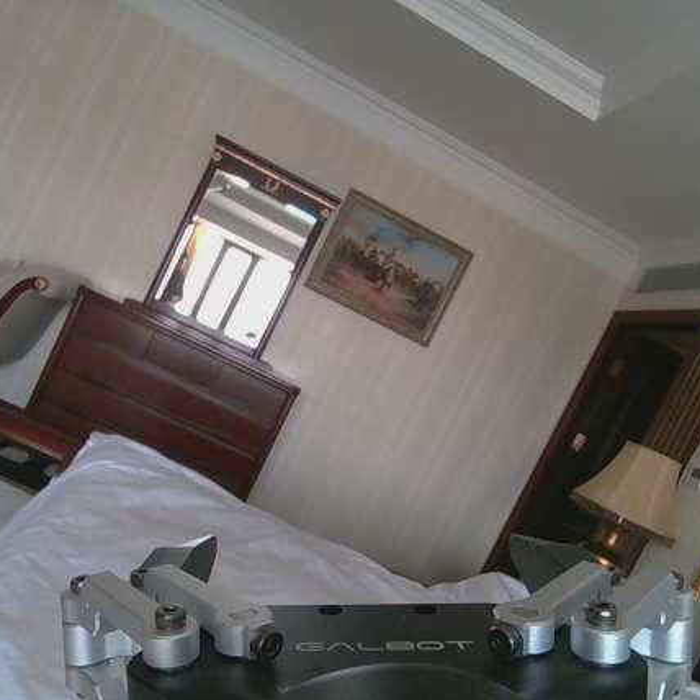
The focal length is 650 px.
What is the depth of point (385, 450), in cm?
362.9
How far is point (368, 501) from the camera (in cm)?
365.1
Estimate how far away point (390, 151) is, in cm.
342.7
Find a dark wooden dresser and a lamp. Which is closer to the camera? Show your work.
Dark wooden dresser: pixel (128, 372), depth: about 297.6 cm
Lamp: pixel (630, 494), depth: about 243.3 cm
Comparison: 243.3 < 297.6
Answer: lamp
